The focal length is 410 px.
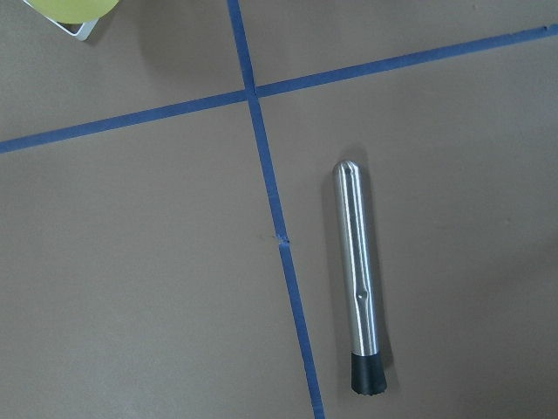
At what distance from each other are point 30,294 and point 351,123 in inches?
13.24

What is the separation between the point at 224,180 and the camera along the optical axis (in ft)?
1.21

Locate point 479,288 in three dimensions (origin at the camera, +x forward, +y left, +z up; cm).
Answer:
(38.0, -18.8, -7.2)

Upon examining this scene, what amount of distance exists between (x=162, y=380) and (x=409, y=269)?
0.26 m

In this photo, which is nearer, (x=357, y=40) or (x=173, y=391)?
(x=357, y=40)

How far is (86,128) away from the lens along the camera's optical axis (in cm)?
36.2

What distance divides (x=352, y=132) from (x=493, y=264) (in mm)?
181

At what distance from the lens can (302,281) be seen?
37.8 centimetres

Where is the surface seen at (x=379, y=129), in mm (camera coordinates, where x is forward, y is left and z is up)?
(364, -90, 74)

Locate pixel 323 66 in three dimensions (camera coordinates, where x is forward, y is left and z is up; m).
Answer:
(0.358, -0.038, 0.128)

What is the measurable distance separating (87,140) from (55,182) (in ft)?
0.16

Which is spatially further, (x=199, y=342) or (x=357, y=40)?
(x=199, y=342)

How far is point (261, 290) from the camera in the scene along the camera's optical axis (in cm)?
37.9

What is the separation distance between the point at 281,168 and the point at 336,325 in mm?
155

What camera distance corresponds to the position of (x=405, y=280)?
379 millimetres

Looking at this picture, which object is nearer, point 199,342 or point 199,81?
point 199,81

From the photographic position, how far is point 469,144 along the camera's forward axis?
14.41 inches

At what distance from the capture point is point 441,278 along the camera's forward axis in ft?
1.24

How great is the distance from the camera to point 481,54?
358mm

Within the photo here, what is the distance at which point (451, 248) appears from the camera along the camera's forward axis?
376 millimetres

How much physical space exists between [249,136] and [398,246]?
170 mm
